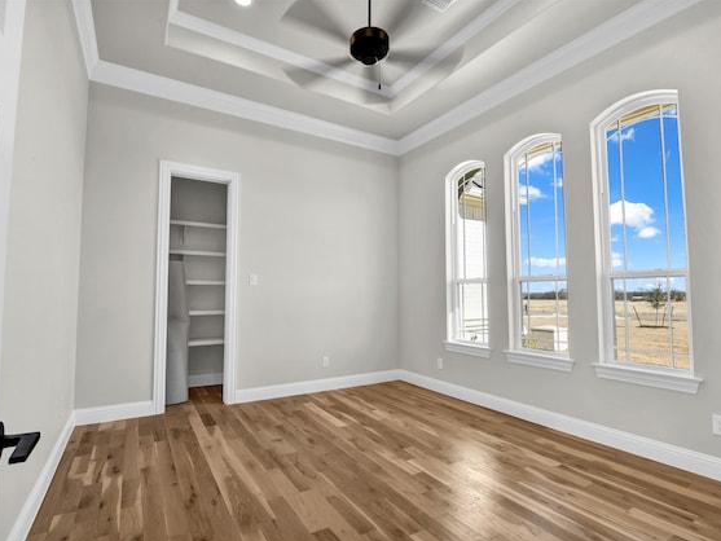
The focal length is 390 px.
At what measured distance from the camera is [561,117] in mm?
3387

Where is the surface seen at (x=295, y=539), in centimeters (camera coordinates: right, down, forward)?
(-31, 127, 181)

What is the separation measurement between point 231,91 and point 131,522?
12.0 feet

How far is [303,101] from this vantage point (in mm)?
4091

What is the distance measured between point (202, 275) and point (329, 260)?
5.14 ft

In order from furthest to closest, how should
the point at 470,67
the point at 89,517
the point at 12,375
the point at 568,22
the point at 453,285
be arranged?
1. the point at 453,285
2. the point at 470,67
3. the point at 568,22
4. the point at 89,517
5. the point at 12,375

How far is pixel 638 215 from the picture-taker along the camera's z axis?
2962 mm

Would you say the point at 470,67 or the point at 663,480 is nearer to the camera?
the point at 663,480

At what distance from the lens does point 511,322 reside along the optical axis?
12.3 ft

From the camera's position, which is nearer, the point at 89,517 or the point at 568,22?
the point at 89,517

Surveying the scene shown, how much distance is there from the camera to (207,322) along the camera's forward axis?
15.5 ft

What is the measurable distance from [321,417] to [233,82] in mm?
3289

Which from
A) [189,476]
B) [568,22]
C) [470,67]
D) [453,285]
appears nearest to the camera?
[189,476]

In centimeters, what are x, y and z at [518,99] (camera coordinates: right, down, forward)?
(149, -162, 372)

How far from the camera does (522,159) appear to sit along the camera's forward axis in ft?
12.6

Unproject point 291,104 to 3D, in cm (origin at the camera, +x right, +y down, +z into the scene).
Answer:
(-74, -179, 414)

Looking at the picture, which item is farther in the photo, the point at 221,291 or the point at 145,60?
the point at 221,291

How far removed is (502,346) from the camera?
3782 mm

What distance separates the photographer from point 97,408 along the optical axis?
3245mm

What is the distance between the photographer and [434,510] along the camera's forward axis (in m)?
2.06

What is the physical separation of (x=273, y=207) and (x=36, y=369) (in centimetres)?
272

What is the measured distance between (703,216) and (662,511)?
1.79 meters

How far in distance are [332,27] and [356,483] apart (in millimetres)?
3413
